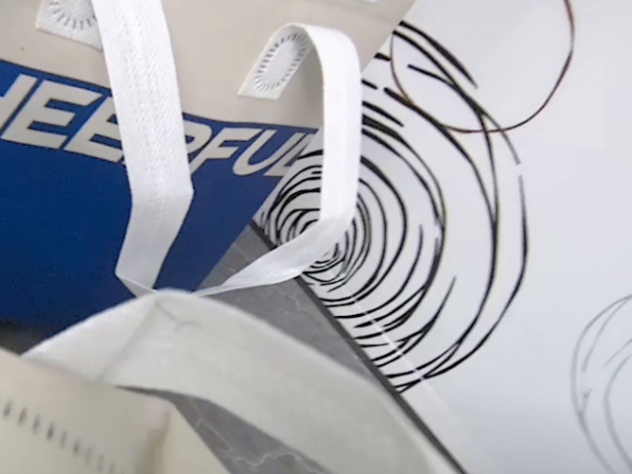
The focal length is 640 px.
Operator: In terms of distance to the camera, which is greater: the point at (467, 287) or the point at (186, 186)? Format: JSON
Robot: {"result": "point at (467, 287)"}
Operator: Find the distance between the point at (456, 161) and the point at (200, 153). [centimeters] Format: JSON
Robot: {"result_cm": 29.3}
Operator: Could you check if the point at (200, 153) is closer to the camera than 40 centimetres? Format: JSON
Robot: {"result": true}
